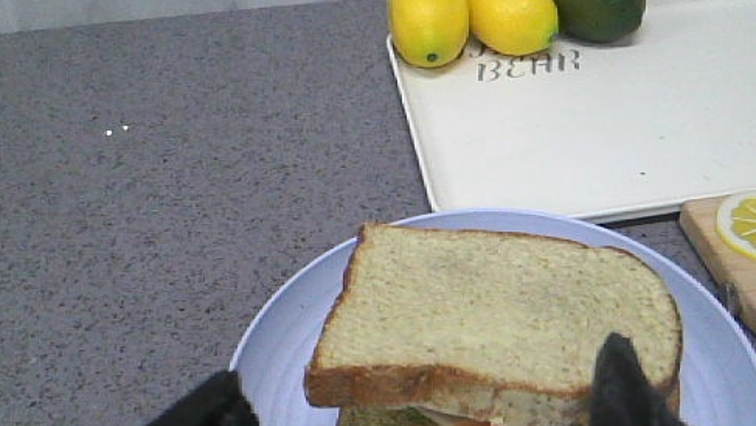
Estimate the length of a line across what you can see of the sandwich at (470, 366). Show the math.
Real span ≈ 13.9 cm
Edges: (312, 356), (678, 380)
Span in pixels = √((678 − 312)² + (380 − 356)²) = 367 px
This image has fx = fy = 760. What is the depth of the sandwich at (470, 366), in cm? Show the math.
Depth = focal length × real span / span in pixels = 760 × 13.9 / 367 = 28.8 cm
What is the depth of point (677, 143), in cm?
49.2
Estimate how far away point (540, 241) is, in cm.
35.4
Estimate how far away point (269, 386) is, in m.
0.342
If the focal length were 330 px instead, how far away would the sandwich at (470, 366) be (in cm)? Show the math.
Depth = focal length × real span / span in pixels = 330 × 13.9 / 367 = 12.5 cm
